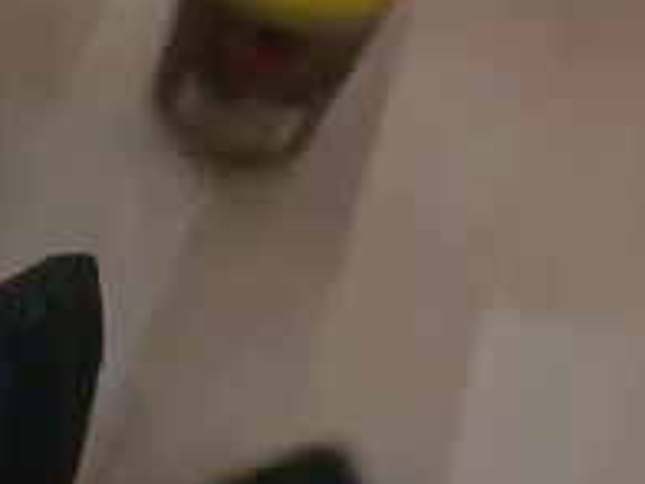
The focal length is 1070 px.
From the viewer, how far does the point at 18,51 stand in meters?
0.293

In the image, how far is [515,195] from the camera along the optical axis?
0.315 m

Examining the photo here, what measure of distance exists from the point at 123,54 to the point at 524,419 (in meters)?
0.151

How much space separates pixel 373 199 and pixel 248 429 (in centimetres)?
7.3

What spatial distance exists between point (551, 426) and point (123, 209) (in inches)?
5.17

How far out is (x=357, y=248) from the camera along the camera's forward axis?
0.300 metres

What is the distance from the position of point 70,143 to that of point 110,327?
0.051 m

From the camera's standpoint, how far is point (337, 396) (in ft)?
0.947

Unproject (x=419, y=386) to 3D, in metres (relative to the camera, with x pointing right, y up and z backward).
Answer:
(0.026, -0.039, -0.294)

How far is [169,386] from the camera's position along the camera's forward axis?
0.279 m

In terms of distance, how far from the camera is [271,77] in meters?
0.237

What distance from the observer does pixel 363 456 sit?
0.286 metres

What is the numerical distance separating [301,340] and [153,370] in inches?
1.55

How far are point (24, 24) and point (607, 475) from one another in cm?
20.4

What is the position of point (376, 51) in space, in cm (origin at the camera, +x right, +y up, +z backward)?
(1.6, 5.8, -31.7)

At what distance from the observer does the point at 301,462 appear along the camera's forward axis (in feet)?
0.667

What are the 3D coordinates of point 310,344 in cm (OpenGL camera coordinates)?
(-0.3, -2.7, -29.0)

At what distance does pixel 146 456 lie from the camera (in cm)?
27.4
